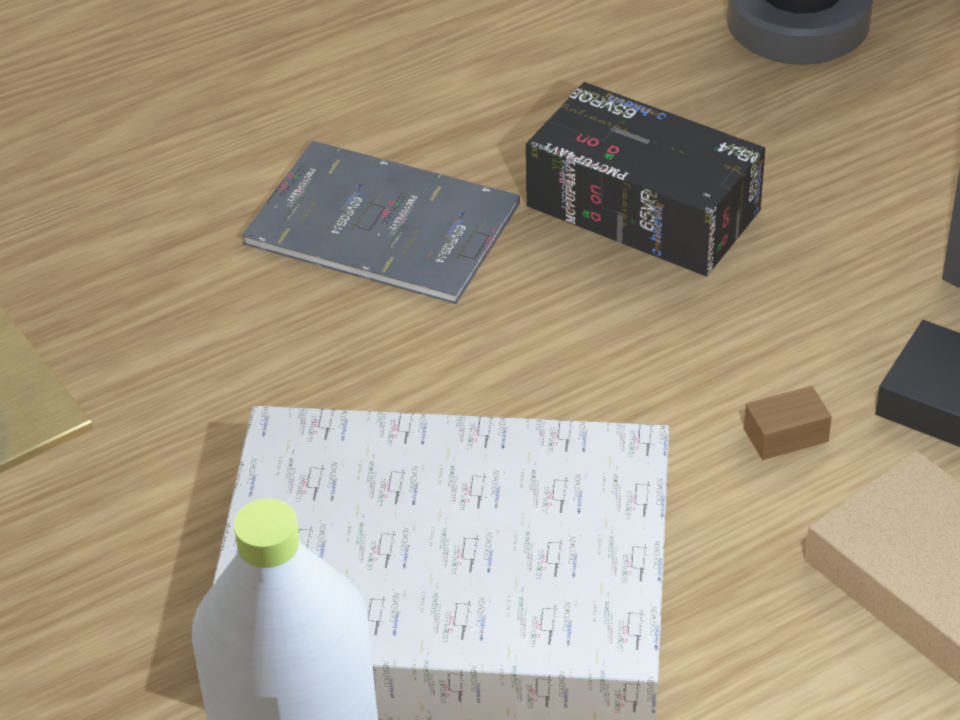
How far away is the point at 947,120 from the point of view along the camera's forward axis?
1770 mm

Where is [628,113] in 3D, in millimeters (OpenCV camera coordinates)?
(110, -182, 1688)

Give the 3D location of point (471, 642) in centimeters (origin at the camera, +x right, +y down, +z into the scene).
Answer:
(-0.5, 16.7, 135.5)

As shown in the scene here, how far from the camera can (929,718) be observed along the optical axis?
1373 millimetres

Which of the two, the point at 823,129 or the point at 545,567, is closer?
the point at 545,567

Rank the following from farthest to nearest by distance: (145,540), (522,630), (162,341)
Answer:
(162,341) > (145,540) > (522,630)

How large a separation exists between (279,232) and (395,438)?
273 mm

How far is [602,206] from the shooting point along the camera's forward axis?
1.665m

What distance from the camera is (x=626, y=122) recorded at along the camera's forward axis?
5.515 feet

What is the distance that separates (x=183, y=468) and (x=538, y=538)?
26.8 cm

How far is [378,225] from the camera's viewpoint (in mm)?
1687

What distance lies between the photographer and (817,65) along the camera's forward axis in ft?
5.981

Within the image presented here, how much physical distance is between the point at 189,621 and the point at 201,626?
31.8 centimetres

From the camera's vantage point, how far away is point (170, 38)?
187.1 cm

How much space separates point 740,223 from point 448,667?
1.576 feet

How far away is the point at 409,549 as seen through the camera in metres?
1.407

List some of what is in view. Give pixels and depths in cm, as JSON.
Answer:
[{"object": "book", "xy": [382, 221], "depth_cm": 169.0}, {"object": "box", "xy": [645, 177], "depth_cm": 163.7}]

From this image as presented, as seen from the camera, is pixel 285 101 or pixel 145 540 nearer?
pixel 145 540
